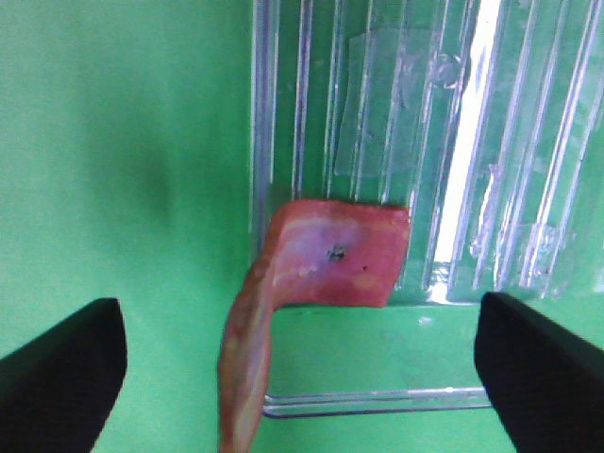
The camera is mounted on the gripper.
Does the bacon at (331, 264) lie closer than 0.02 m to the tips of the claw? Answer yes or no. no
